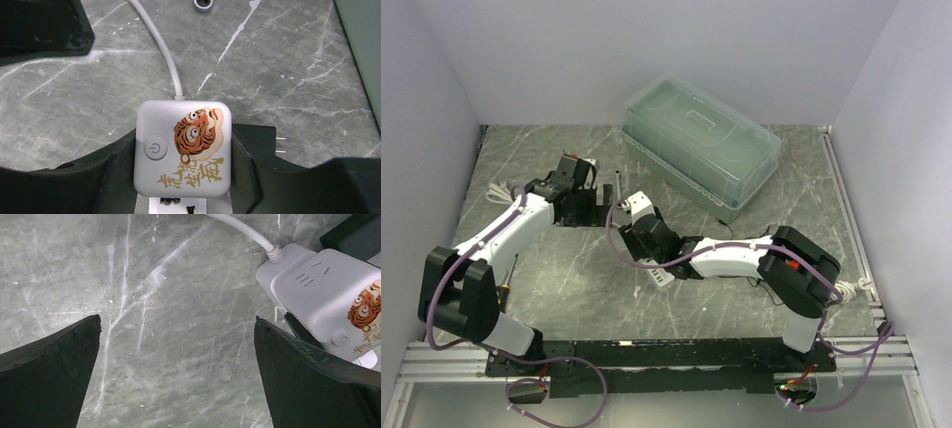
camera range to the socket seen at [332, 298] - 6.4 inches
claw tip to the black plug seen at [361, 233] distance - 7.0 inches
end effector lateral offset to the socket seen at [332, 298] - Right by 3.8 inches
